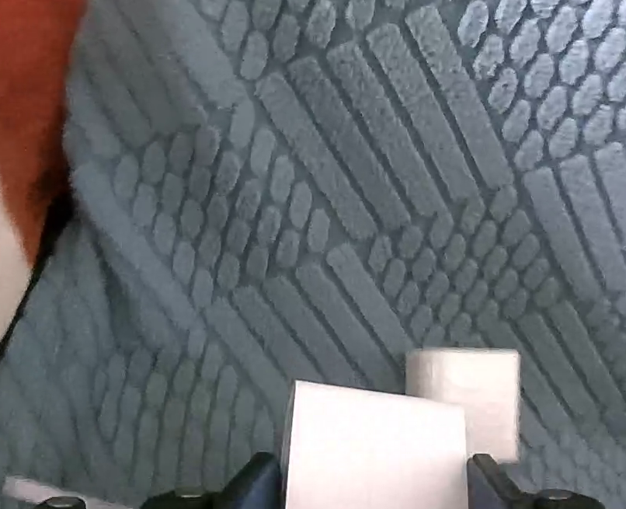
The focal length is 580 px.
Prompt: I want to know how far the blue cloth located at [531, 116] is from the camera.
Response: 161 mm

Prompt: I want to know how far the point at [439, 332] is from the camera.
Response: 213 mm

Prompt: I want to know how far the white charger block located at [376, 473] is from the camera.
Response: 137 mm

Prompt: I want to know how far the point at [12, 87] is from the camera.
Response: 151 mm

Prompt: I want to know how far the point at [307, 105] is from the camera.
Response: 166 mm

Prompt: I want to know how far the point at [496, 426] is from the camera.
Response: 203 mm

